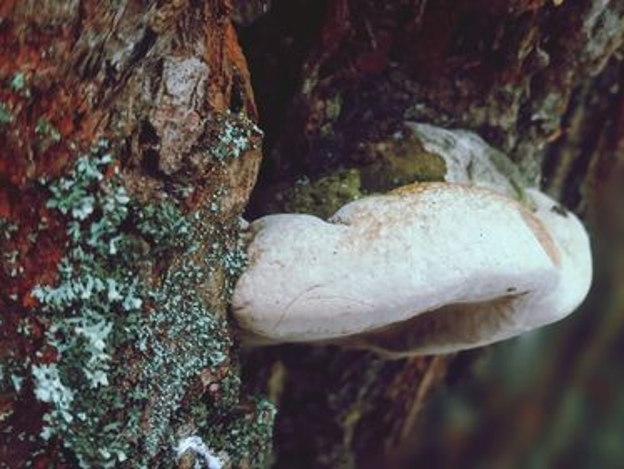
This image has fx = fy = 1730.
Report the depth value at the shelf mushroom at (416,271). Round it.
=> The camera is 66 cm from the shelf mushroom at (416,271).
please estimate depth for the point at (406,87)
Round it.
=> That's 79 cm.
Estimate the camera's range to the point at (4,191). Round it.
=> Roughly 61 cm.
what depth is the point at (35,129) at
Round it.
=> The camera is 61 cm from the point at (35,129).
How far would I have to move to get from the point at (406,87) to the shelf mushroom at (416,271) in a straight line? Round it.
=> It comes to 15 cm.
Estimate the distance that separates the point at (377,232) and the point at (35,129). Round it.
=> Around 14 cm.
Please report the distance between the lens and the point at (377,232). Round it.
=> Roughly 68 cm from the viewpoint.
